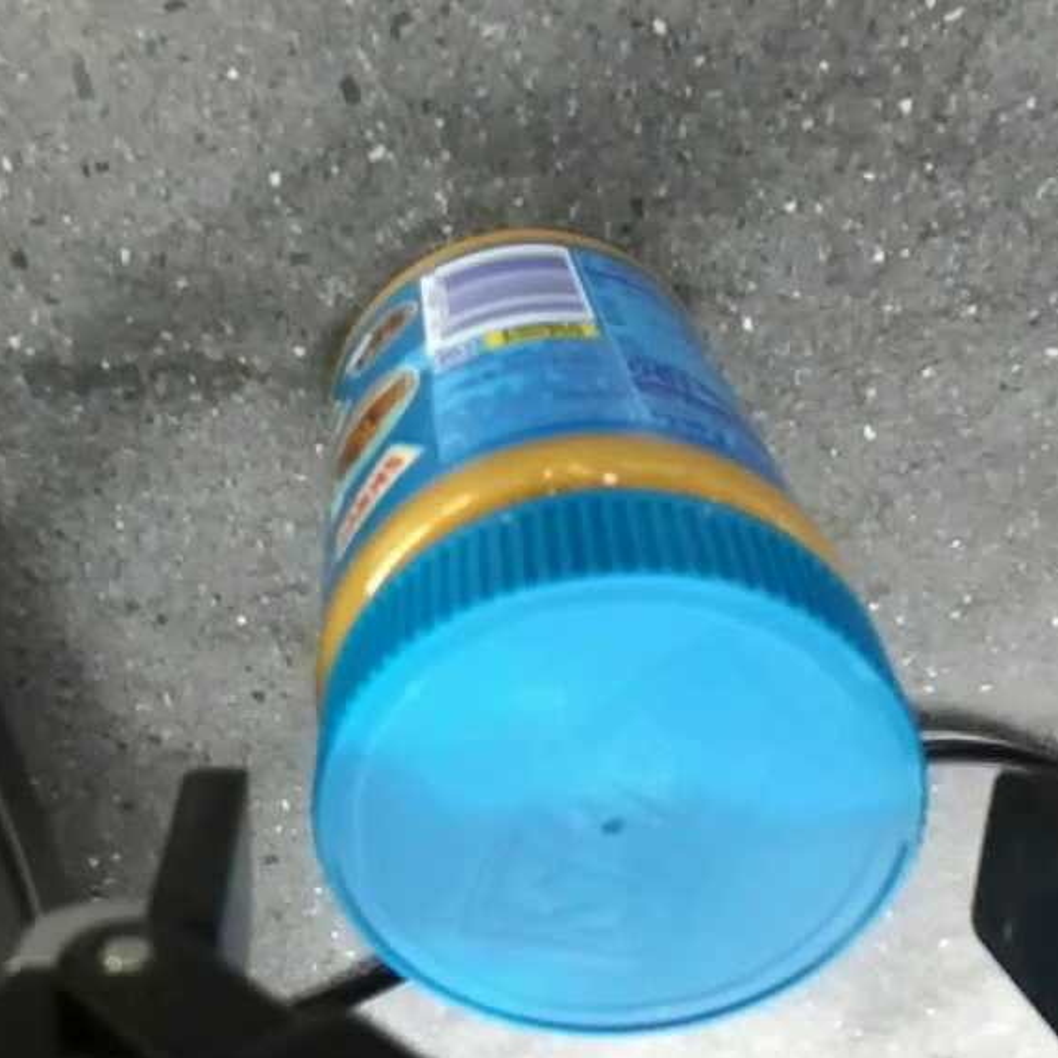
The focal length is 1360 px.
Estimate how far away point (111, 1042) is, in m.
0.106
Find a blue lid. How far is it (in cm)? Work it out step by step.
Position in the image: (620, 783)
Opposite edges: (333, 886), (879, 646)
Apparent size = sqrt((879 - 333)**2 + (886 - 646)**2) = 596 px
Real size ~ 6.9 cm
Distance = focal length * real size / apparent size = 1360 * 6.9 / 596 = 15.7 cm
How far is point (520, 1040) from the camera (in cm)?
37.9
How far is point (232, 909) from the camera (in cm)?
13.5
